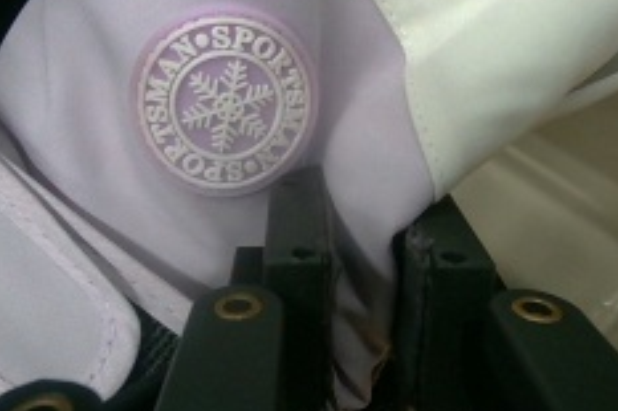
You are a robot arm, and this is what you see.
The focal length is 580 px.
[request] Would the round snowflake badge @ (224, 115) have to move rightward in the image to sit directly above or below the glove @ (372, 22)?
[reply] Yes
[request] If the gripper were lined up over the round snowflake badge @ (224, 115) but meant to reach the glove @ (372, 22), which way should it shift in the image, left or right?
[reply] Right
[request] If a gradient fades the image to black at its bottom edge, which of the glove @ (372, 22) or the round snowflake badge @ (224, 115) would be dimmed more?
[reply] The round snowflake badge
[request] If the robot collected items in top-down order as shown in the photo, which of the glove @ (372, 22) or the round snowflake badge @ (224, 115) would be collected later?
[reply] The round snowflake badge
